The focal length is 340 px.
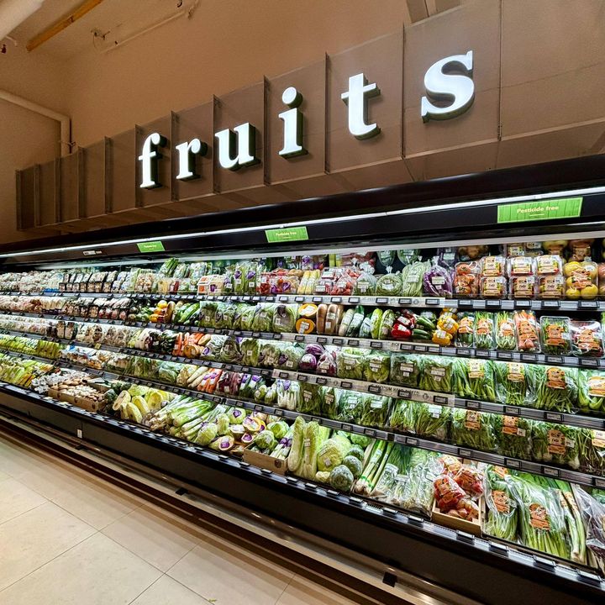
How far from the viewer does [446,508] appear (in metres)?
1.67

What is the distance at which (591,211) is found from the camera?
1.39m

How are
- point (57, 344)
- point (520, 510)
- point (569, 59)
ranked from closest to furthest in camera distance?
point (520, 510) < point (569, 59) < point (57, 344)

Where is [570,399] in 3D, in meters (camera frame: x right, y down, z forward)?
(1.28, 0.46, 1.61)

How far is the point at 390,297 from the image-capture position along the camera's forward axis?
2029 mm

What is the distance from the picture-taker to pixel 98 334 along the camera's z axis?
11.5ft

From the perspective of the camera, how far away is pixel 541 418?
1571 millimetres

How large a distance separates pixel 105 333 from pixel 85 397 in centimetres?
66

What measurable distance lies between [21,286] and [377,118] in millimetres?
4833

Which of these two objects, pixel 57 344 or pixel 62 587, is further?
pixel 57 344

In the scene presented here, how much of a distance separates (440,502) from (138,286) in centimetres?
304

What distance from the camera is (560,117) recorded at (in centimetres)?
212

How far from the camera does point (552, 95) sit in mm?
2137

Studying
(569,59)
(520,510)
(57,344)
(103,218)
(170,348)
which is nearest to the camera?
(520,510)

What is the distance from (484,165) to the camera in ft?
9.43

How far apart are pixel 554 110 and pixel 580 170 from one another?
115cm

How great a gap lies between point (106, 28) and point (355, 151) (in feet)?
16.3

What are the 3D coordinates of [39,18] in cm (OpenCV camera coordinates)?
(-382, -414, 493)

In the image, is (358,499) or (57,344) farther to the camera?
(57,344)

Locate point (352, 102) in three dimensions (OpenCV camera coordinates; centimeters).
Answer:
(39, -157, 265)

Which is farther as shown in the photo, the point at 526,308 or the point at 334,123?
the point at 334,123

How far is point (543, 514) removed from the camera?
1583 mm

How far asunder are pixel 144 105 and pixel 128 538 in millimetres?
5310
